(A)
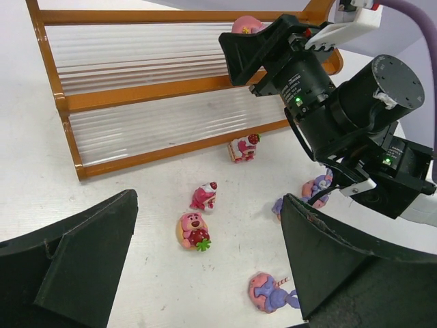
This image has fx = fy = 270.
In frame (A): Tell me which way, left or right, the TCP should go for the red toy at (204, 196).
left
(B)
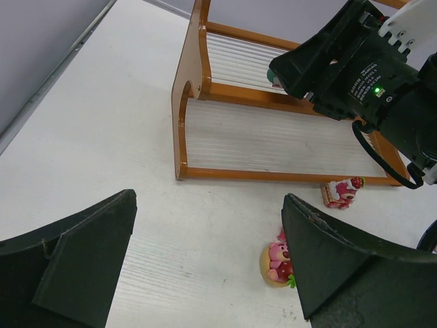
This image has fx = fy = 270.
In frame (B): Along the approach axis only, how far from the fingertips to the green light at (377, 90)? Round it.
11 centimetres
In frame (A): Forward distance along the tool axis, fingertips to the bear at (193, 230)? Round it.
11 centimetres
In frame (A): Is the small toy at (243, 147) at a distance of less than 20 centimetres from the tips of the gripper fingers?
no
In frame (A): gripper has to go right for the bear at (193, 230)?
no
